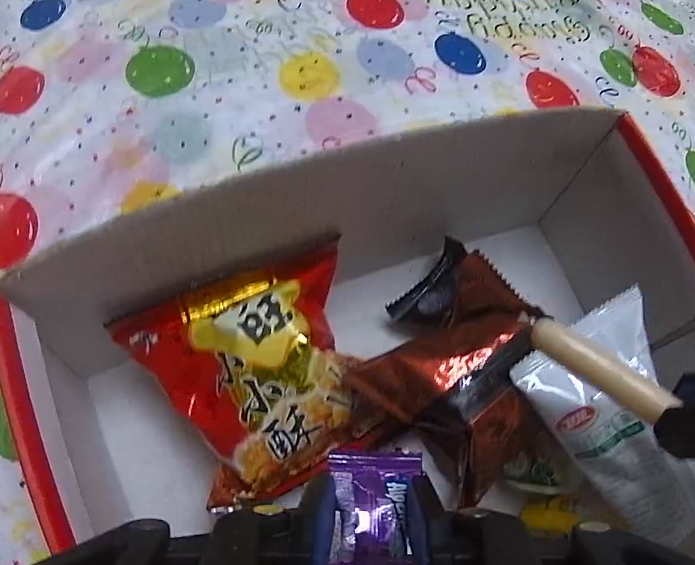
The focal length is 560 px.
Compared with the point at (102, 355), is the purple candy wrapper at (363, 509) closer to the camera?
yep
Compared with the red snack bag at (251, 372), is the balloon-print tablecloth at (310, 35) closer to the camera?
nope
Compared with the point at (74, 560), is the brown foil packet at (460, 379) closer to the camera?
nope
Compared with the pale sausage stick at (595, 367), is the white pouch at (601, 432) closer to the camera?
nope
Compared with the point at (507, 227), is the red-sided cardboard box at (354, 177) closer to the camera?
yep
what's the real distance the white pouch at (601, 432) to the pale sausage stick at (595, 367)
5.5 cm
